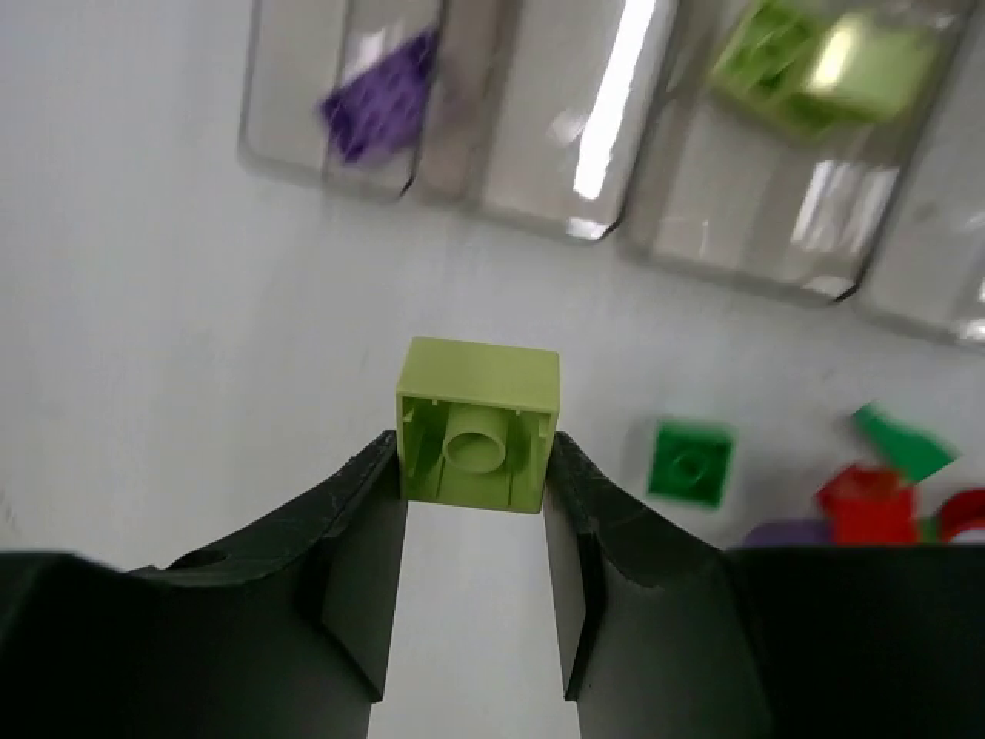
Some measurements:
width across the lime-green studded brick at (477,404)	3 cm
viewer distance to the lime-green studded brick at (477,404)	11 cm
